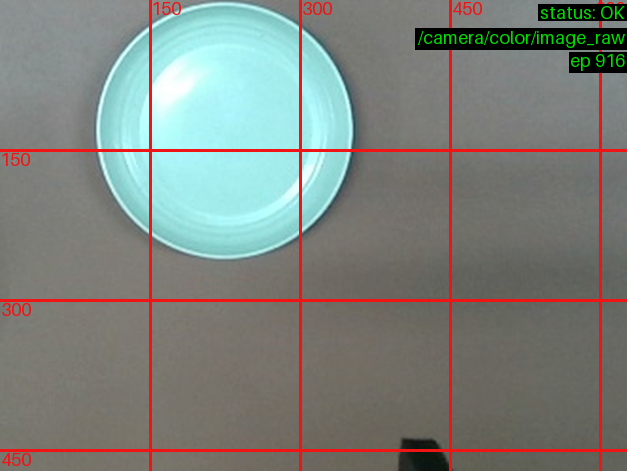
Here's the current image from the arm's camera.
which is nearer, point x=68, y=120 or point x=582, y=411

point x=68, y=120

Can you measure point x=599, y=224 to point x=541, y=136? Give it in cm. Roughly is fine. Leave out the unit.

9

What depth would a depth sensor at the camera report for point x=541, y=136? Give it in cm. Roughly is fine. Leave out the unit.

61

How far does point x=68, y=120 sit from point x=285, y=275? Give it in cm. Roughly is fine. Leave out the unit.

22

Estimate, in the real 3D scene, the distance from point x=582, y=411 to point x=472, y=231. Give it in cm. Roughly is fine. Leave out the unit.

19

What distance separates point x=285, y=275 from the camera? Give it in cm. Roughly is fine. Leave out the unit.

61

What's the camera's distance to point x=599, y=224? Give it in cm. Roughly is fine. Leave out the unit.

63

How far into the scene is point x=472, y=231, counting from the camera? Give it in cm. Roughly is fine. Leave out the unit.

62

